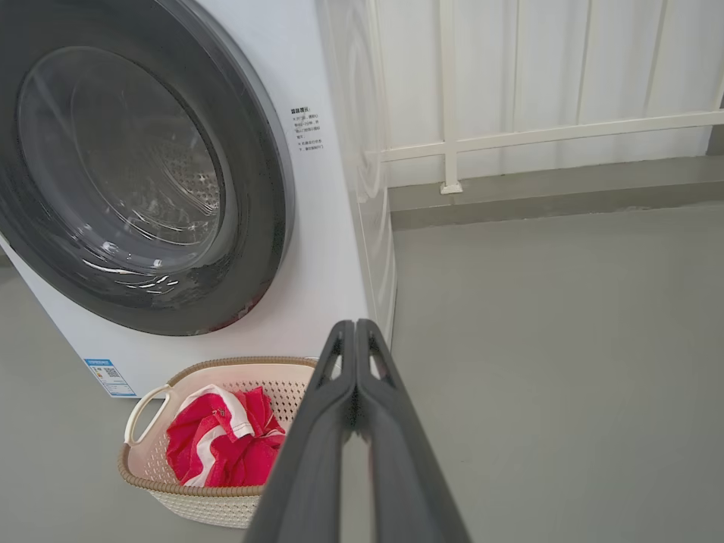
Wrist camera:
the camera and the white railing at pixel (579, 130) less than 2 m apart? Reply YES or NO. YES
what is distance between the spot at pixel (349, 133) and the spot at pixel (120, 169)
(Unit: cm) Somewhere around 34.9 cm.
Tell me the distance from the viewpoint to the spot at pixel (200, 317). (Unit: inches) The spot at pixel (200, 317) sits about 22.0 in away.
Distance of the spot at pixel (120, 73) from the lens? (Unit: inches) About 17.9 in from the camera.
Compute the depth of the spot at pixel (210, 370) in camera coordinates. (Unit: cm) The camera is 64.6 cm from the spot at pixel (210, 370).
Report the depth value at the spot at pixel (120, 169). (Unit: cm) Roughly 54.7 cm.
